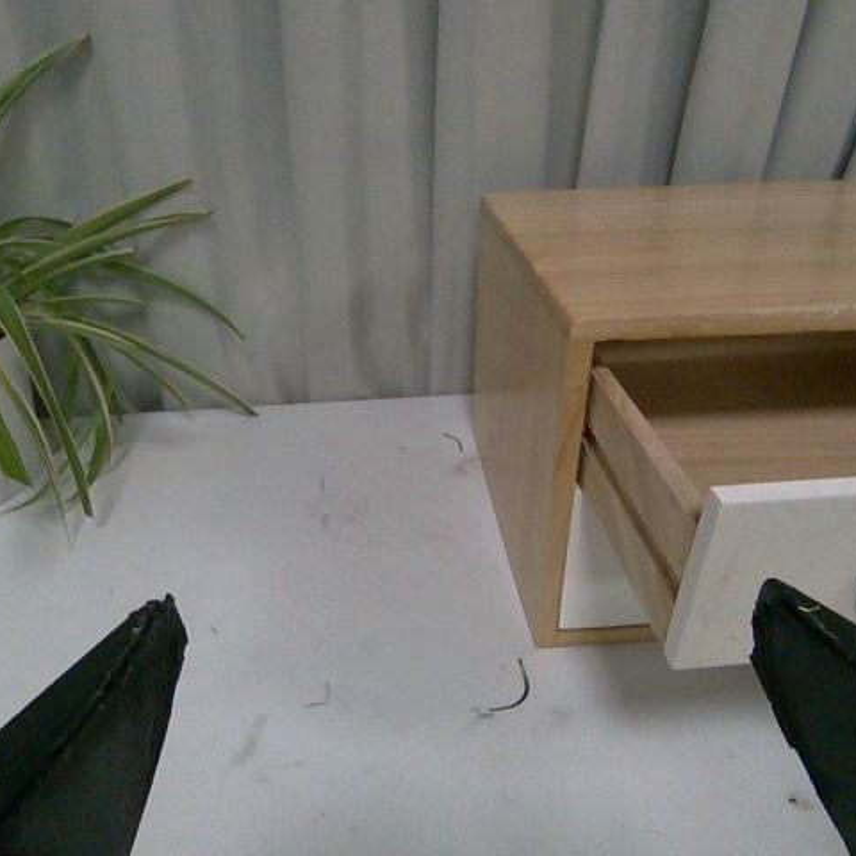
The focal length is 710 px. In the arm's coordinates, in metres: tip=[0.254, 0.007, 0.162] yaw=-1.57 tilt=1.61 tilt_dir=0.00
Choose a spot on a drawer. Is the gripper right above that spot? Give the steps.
Drawer: pixel (810, 553)
Going straight down, the gripper lands: below the image
Offset right in the image: about 0.129 m
Offset up in the image: about 0.102 m
Image right, in the arm's axes = (cos(yaw), sin(yaw)) = (cos(-1.57), sin(-1.57)) = (0.001, -1.000)
Image up, in the arm's axes = (-sin(yaw), cos(yaw)) = (1.000, 0.001)
Move = offset right * image right + offset up * image up = 0.129 * (0.001, -1.000) + 0.102 * (1.000, 0.001) = (0.102, -0.129) m
Goal = tip + move = (0.254, 0.007) + (0.102, -0.129) = (0.356, -0.122) m
Length of the move = sqrt(0.102^2 + (-0.129)^2) = 0.164 m
Lined up (within 0.02 m)? 0.164 >= 0.02, so no
